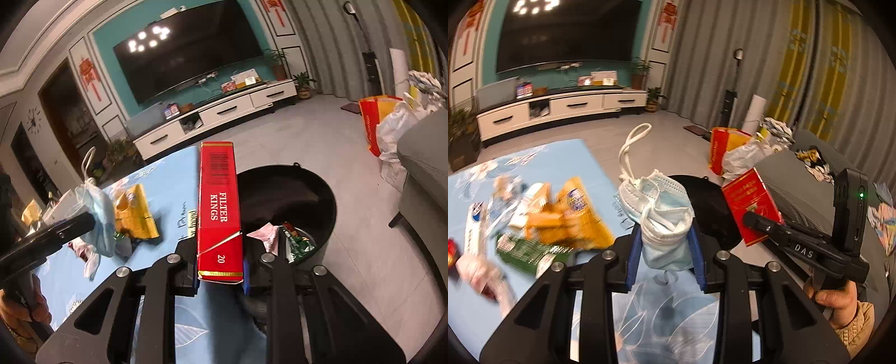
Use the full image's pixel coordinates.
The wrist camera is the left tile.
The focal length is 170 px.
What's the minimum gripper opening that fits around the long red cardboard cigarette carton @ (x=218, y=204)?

Maybe 2.3 centimetres.

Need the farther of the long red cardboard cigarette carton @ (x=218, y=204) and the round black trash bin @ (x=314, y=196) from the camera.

The round black trash bin lies farther out.

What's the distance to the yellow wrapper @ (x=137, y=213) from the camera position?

I'd estimate 27.4 centimetres.

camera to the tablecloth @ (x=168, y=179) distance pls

47.1 centimetres, roughly.

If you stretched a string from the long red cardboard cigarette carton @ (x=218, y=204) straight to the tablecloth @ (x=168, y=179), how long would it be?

Estimated: 40.5 centimetres.

